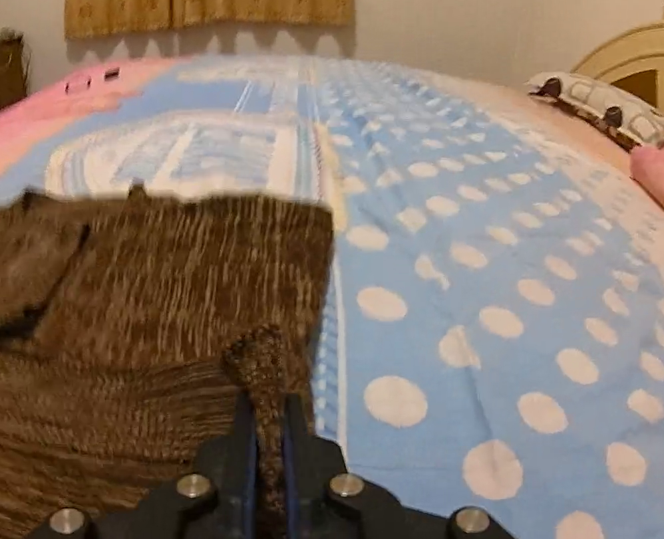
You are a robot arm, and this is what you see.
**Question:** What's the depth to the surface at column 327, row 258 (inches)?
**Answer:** 9.9 inches from the camera.

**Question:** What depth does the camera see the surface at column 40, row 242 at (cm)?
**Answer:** Around 23.3 centimeters.

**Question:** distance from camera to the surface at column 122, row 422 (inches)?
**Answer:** 5.6 inches, roughly.

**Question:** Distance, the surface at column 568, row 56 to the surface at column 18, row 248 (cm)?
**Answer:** Around 197.9 centimeters.

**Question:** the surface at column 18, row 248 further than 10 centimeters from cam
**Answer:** Yes

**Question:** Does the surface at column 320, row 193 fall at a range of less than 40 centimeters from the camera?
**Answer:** Yes

